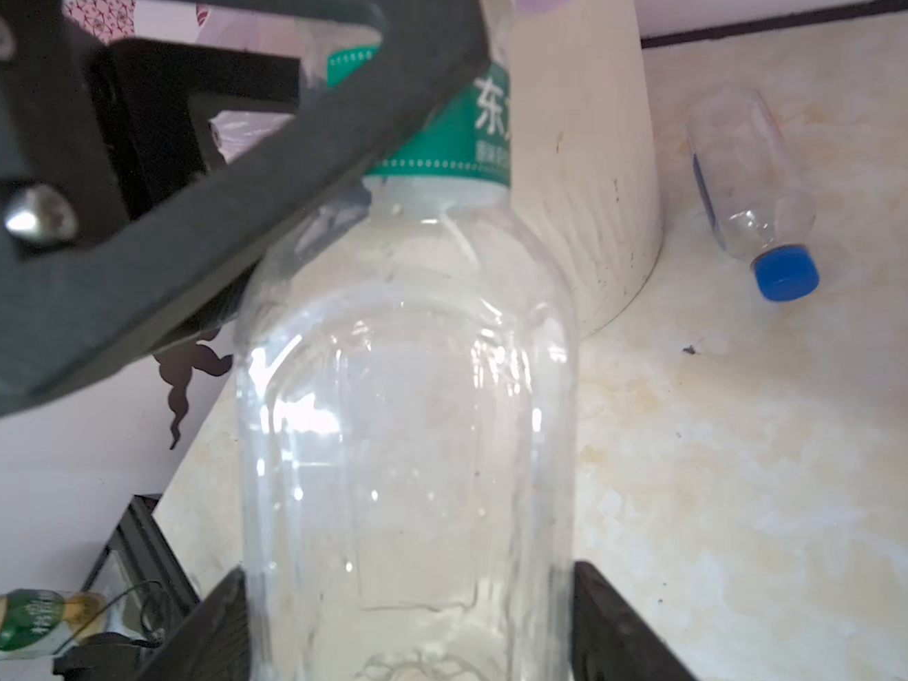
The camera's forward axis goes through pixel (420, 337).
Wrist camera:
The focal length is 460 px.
how far away is the blue-capped bottle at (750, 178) from the gripper's fingertips in x, y and z? use millimeters and camera axes x right, y down, z forward, measuring from the fingertips. (235, -144, 219)
